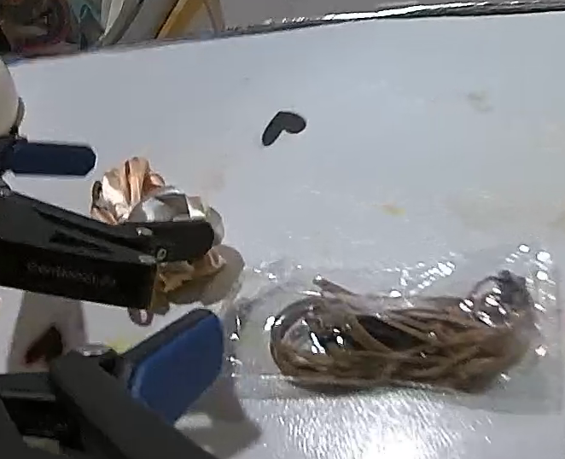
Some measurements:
how far away is the pale painted tabletop seen at (492, 148) from the spot at pixel (553, 264)
Answer in inches. Reply in plain English.
The vector from the spot at pixel (553, 264) to the pale painted tabletop seen at (492, 148) has a length of 3.4 inches.
I want to know how far the spot at pixel (38, 99) is from the camera. Answer in inches. Reply in plain English.
In this image, the depth of the spot at pixel (38, 99) is roughly 20.6 inches.
Next: the pale painted tabletop seen at (492, 148) or the spot at pixel (314, 130), which is closer to the camera? Reply in plain English.
Of the spot at pixel (314, 130) and the pale painted tabletop seen at (492, 148), the one nearer the lens is the pale painted tabletop seen at (492, 148).
Compare the depth of the spot at pixel (553, 264) and the spot at pixel (9, 329). Which is farther? Reply in plain English.
As for the spot at pixel (553, 264) and the spot at pixel (9, 329), the farther away is the spot at pixel (9, 329).
Would you say the spot at pixel (100, 92) sits under 9 inches away from the camera? Return a boolean.
False
The spot at pixel (9, 329) from the spot at pixel (100, 92), distance, in inches? Reply in plain English.
Measured point to point, the spot at pixel (9, 329) and the spot at pixel (100, 92) are 8.6 inches apart.
If you stretched a string from the spot at pixel (314, 130) straight to the spot at pixel (243, 229), how long would it be, in inches? Reply in plain English.
Measured in 3D, the distance from the spot at pixel (314, 130) to the spot at pixel (243, 229) is 3.2 inches.
